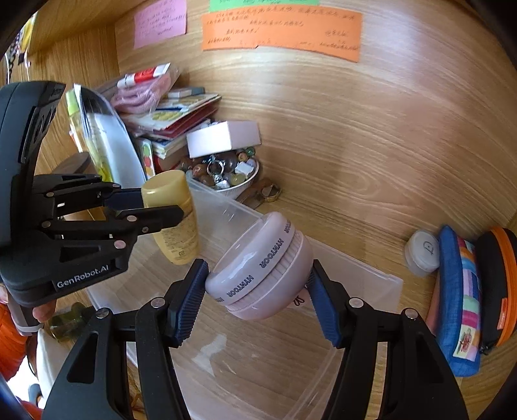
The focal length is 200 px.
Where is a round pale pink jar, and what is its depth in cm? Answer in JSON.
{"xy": [261, 268], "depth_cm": 8.5}
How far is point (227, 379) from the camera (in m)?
0.138
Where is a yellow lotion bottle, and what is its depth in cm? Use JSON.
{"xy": [179, 240], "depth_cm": 17.6}
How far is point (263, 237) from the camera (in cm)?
8.9
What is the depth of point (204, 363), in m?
0.148
